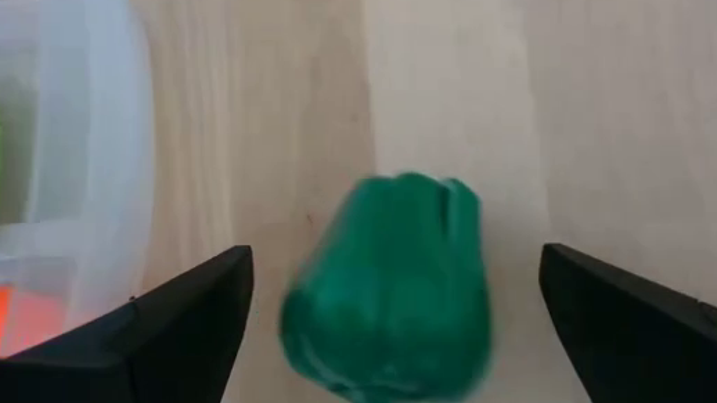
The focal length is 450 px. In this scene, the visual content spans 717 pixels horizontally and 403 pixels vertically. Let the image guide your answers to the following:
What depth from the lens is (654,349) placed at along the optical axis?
0.07 m

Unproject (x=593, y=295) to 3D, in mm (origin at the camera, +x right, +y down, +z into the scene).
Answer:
(45, 18, 86)

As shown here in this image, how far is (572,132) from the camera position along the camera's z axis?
0.12m

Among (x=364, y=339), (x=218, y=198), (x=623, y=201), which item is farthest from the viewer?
(x=218, y=198)

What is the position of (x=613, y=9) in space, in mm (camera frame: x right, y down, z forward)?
(72, -54, 124)

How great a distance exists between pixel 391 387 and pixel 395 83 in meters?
0.09

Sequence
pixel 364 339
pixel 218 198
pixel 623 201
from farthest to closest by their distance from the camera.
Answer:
pixel 218 198
pixel 623 201
pixel 364 339

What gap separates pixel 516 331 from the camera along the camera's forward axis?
0.12 meters

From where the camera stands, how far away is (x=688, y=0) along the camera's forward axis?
120 mm

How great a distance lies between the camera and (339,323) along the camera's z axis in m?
0.09

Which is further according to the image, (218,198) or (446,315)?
(218,198)

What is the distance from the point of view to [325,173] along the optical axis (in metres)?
0.14

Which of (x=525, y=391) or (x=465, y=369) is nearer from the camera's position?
(x=465, y=369)

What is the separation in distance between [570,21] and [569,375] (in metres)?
0.10

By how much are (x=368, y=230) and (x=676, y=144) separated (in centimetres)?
8.7

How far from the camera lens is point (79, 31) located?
0.16m

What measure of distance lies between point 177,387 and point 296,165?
79 mm

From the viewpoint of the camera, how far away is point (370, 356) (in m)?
0.09

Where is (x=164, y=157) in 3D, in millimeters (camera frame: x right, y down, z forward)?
(-65, -15, 148)

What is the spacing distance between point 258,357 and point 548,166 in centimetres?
10.0

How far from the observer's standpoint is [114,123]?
0.500ft

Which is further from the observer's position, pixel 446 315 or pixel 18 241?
pixel 18 241

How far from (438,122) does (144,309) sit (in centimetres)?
9.2
